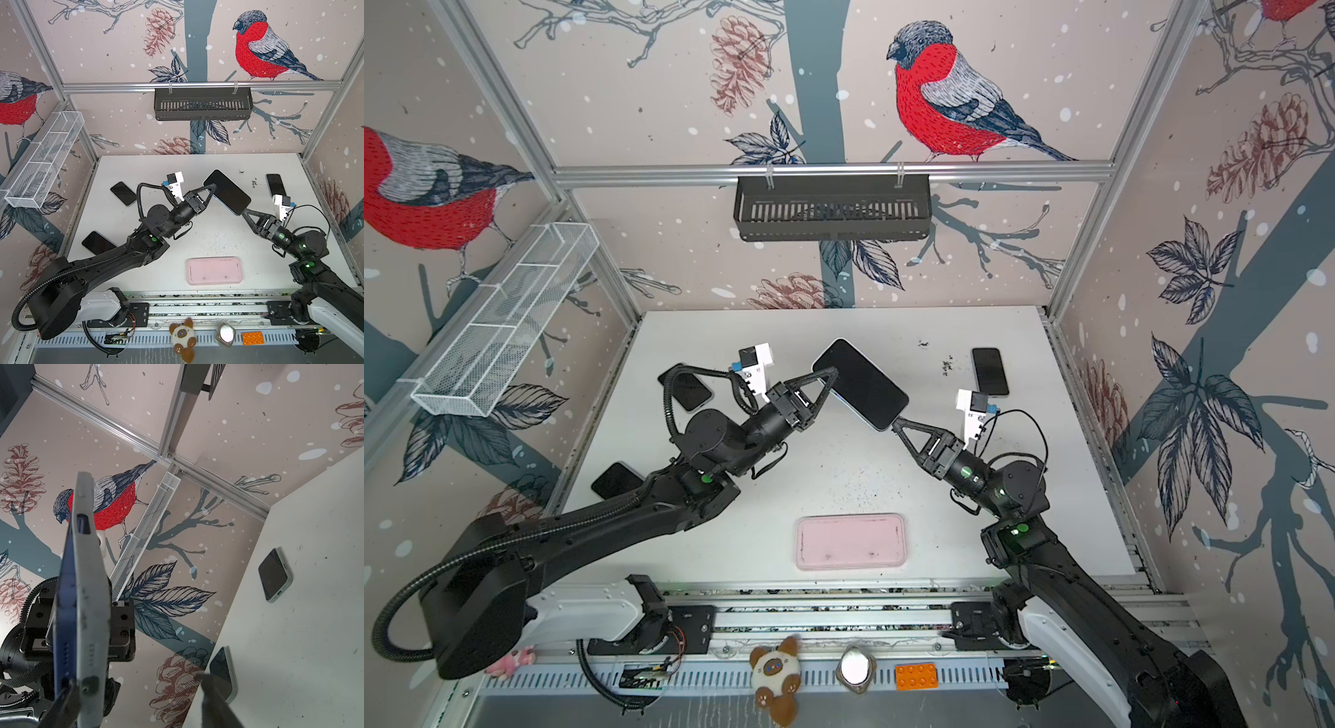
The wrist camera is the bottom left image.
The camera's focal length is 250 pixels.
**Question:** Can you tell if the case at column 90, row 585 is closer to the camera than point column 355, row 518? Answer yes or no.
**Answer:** Yes.

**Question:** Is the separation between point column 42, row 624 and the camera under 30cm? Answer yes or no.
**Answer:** Yes.

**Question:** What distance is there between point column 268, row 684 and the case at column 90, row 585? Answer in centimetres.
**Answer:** My estimate is 49.3cm.

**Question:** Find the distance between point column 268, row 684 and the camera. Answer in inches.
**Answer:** It's roughly 19.2in from the lens.

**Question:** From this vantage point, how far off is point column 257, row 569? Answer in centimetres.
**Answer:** 76.8cm.

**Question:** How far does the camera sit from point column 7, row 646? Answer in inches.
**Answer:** 10.1in from the camera.

